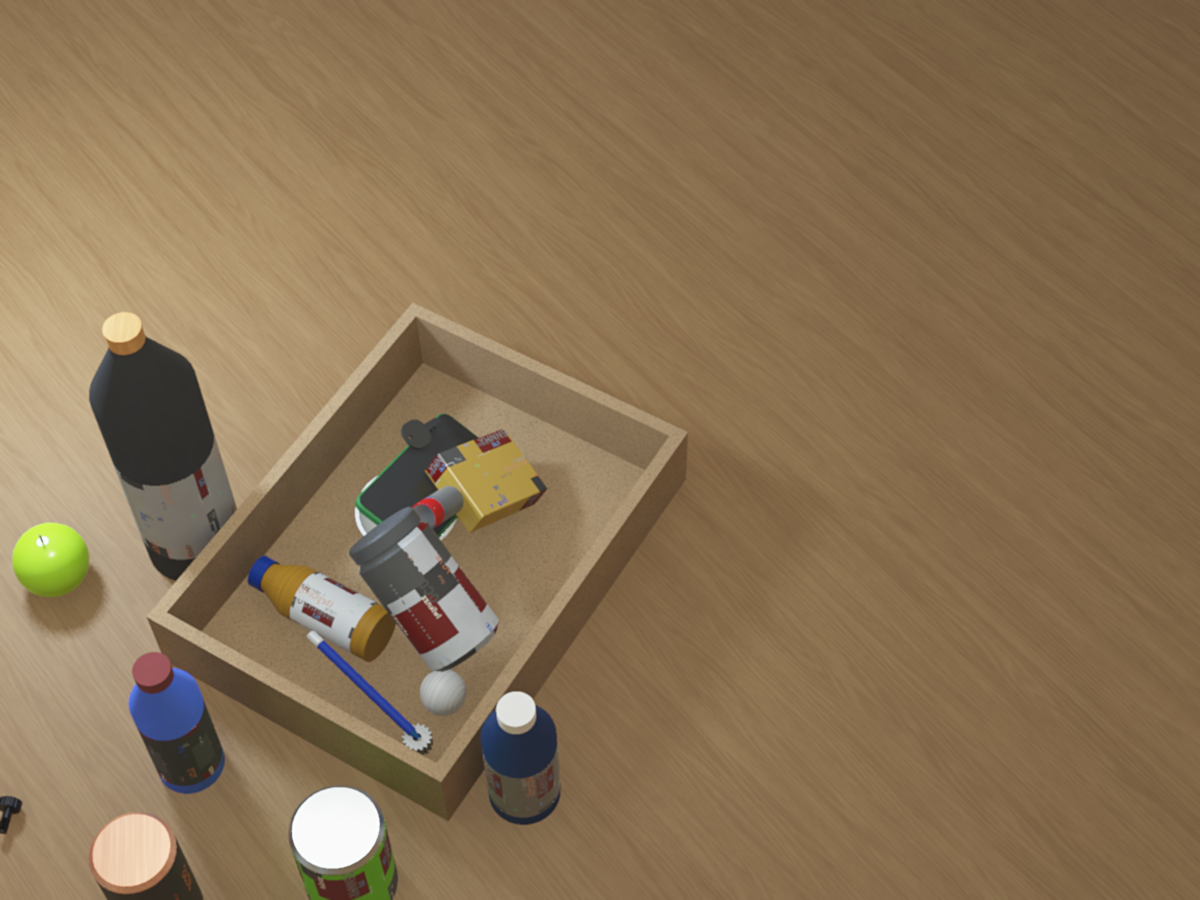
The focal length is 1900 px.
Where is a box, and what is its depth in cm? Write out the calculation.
Position in the image: (487, 479)
Endpoints: (461, 445), (511, 514)
Apparent span = √((511 − 461)² + (514 − 445)²) = 85 px
Physical span ≈ 7.7 cm
Distance from the camera = focal length × physical span ÷ apparent span = 1900 × 7.7 ÷ 85 = 172.1 cm
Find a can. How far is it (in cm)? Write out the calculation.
Position in the image: (141, 861)
Endpoints: (89, 856), (184, 856)
Apparent span = 184 − 89 = 95 px
Physical span ≈ 7.0 cm
Distance from the camera = focal length × physical span ÷ apparent span = 1900 × 7.0 ÷ 95 = 140.0 cm
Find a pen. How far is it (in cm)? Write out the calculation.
Position in the image: (363, 685)
Endpoints: (309, 633), (421, 740)
Apparent span = √((421 − 309)² + (740 − 633)²) = 155 px
Physical span ≈ 13.5 cm
Distance from the camera = focal length × physical span ÷ apparent span = 1900 × 13.5 ÷ 155 = 165.5 cm
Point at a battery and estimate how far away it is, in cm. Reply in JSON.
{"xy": [439, 506], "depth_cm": 164.9}
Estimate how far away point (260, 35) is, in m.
2.130
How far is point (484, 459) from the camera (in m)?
1.715
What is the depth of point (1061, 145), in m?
2.014
